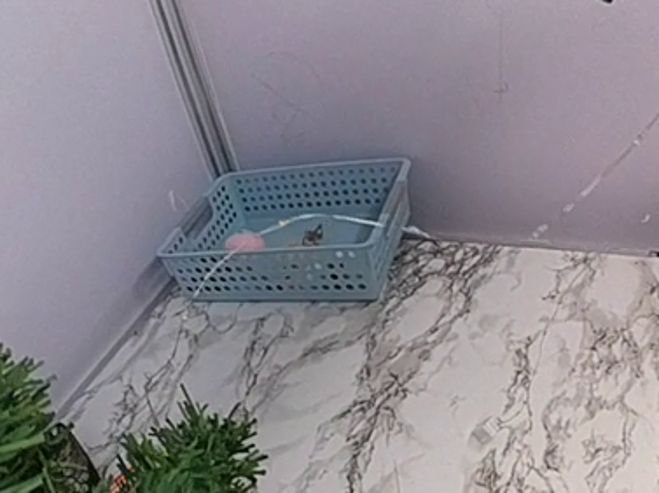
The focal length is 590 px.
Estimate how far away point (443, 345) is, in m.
0.601
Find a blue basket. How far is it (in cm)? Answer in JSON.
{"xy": [345, 264], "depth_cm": 65.8}
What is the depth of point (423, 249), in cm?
74.3
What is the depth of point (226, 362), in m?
0.652
